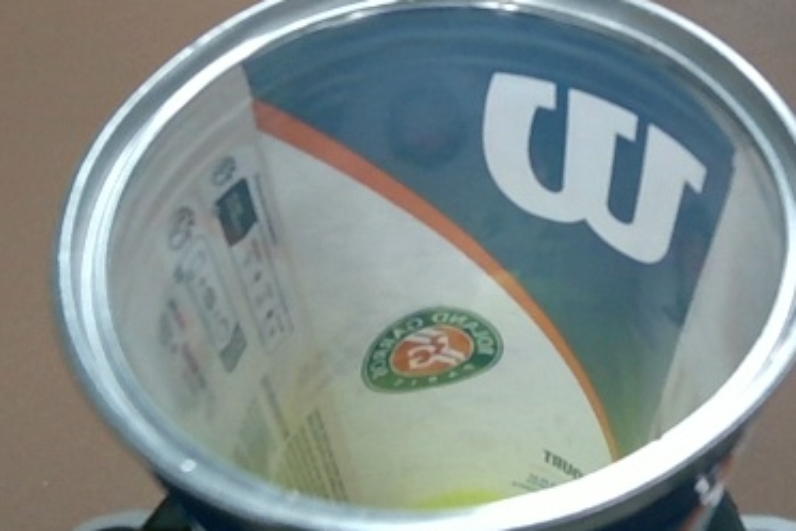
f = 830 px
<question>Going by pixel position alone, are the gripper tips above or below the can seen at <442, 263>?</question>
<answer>Below.</answer>
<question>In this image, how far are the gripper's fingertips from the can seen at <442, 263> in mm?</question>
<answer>46 mm.</answer>
